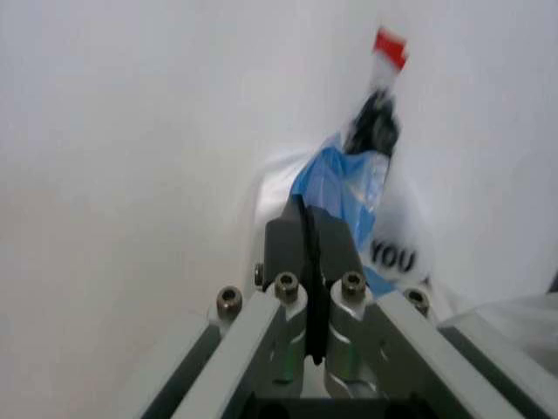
Q1. Would the surface at 536,231 be farther from the viewpoint than the surface at 380,122?
A1. Yes.

Q2. For this image, is the surface at 475,263 less than 0.3 metres away from the camera?
A2. No.

Q3. Say whether the surface at 110,27 is located less than 0.2 metres from the camera that shot this.
A3. No.

Q4. Looking at this photo, what's the depth of the surface at 212,255?
A4. 0.463 metres.

Q5. Give me the range from the camera to the surface at 512,251.
A5. 0.571 metres.

Q6. Let me know the depth of the surface at 171,308.
A6. 0.469 metres.

Q7. How far is it from the surface at 110,27 over to the surface at 171,308?
A7. 0.323 metres.

Q8. Give an estimate of the distance between the surface at 212,255 and the surface at 475,263.
A8. 0.514 metres.

